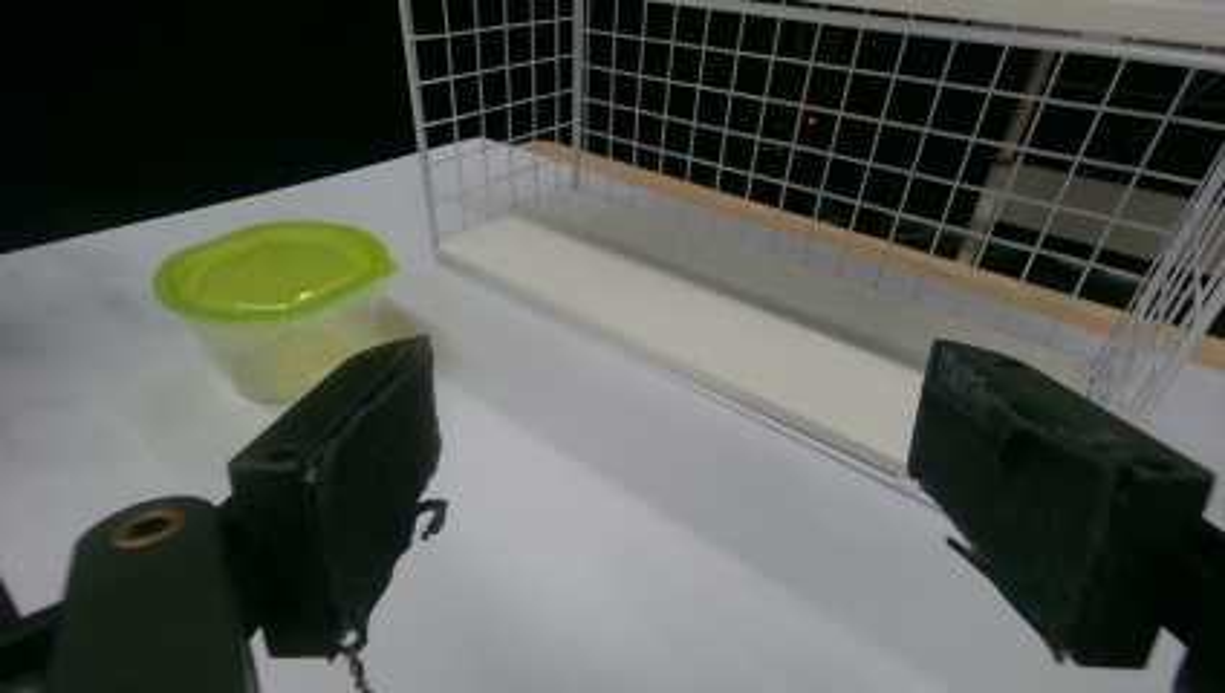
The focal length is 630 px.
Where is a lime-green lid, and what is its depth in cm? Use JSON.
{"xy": [270, 272], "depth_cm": 31.6}
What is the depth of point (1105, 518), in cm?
6.3
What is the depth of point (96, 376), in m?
0.331
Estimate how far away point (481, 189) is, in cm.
57.7
